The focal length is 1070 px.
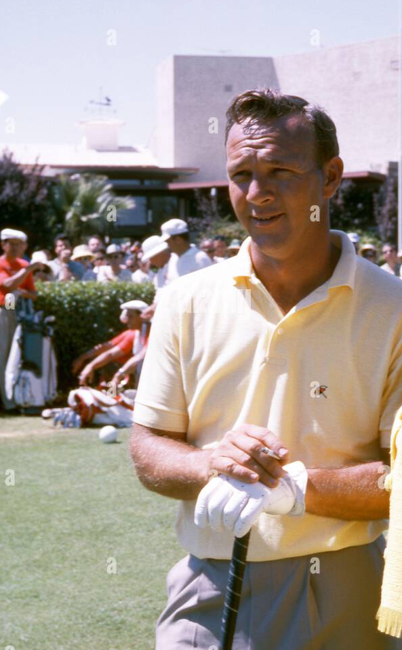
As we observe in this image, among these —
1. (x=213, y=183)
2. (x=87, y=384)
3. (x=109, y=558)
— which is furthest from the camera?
(x=213, y=183)

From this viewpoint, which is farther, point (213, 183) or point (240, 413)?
point (213, 183)

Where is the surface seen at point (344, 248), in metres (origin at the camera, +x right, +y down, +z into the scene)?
(0.34, -0.18, 2.56)

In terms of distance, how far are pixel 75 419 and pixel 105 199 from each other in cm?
2842

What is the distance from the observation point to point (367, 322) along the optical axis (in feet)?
7.94

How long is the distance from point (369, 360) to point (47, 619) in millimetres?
3517

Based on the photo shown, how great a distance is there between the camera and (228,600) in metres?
2.22

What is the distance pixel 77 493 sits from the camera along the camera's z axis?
8182mm

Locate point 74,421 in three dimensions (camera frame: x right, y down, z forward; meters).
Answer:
(-1.34, 1.02, 11.40)

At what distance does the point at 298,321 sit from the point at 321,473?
36 centimetres

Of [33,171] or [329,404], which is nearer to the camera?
[329,404]

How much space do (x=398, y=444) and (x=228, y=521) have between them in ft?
1.17

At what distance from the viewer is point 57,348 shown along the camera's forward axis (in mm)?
13670

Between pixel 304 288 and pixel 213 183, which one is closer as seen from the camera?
pixel 304 288

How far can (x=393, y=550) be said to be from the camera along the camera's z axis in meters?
2.04

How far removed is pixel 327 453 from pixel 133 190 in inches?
1686

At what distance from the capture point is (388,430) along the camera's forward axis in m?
2.39

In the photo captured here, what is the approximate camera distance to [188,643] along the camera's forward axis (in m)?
2.46

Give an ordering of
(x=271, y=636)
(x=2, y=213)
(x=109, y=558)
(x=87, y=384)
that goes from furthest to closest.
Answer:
(x=2, y=213) > (x=87, y=384) > (x=109, y=558) > (x=271, y=636)

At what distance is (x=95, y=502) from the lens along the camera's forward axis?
788cm

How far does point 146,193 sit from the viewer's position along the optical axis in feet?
148

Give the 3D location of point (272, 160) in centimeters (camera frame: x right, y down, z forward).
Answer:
(16, -37, 240)

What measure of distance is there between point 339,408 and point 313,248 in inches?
15.2
